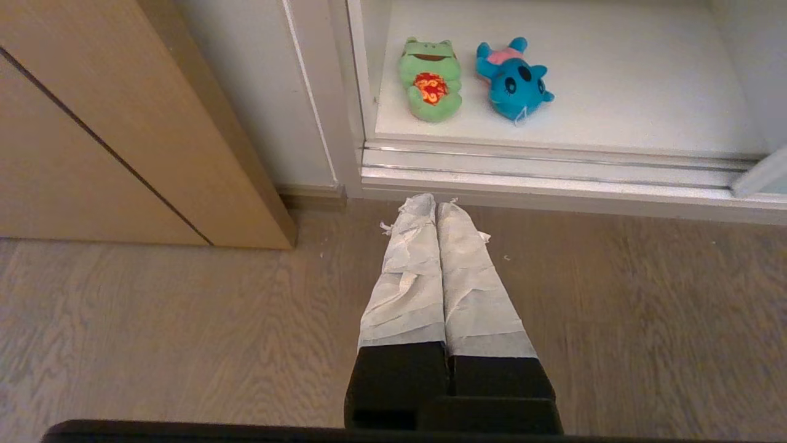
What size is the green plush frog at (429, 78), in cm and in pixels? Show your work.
Physical span ≈ 15.9 cm
Opposite edges: (428, 42), (431, 121)
Span in pixels = √((431 - 428)² + (121 - 42)²) = 79 px
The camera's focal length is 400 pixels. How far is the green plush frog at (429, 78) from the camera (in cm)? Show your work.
Depth = focal length · physical span / span in pixels = 400 · 15.9 / 79 = 80.5 cm
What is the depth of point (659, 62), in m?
0.87
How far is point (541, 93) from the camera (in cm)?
76.0
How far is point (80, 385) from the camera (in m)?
0.67
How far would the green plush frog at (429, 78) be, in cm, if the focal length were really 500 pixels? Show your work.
Depth = focal length · physical span / span in pixels = 500 · 15.9 / 79 = 100.6 cm
